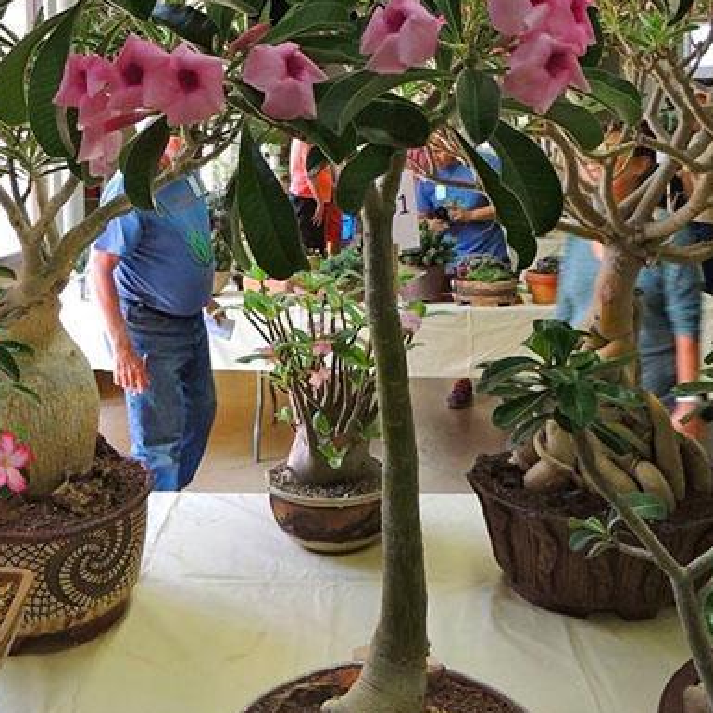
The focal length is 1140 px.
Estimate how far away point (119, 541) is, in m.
1.893
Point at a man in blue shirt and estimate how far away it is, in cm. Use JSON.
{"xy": [162, 323], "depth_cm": 358.7}
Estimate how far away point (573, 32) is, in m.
1.143
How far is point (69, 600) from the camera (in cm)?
184.0
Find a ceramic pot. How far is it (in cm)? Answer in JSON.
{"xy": [62, 567], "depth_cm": 182.9}
